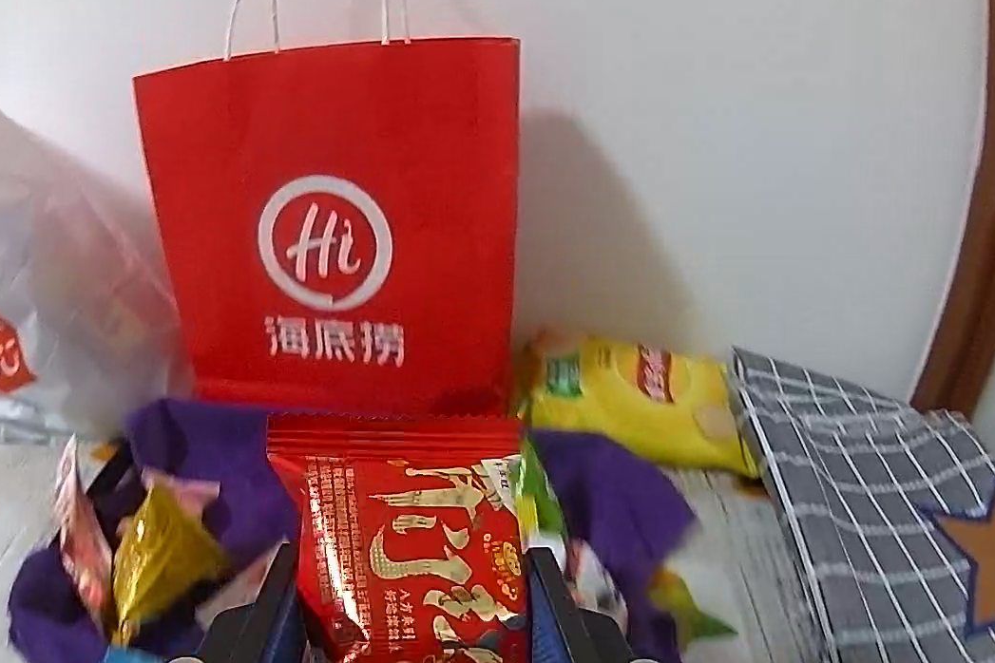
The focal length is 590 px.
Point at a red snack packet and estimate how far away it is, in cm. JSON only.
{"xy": [411, 582], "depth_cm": 10.1}
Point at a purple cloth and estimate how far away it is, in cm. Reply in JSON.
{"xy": [622, 505], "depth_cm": 33.2}
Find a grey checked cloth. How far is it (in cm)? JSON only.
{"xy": [850, 463], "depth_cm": 35.8}
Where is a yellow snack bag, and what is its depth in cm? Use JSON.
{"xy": [660, 403], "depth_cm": 39.5}
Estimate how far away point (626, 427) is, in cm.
38.3
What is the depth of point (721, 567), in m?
0.32
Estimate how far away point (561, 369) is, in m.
0.41
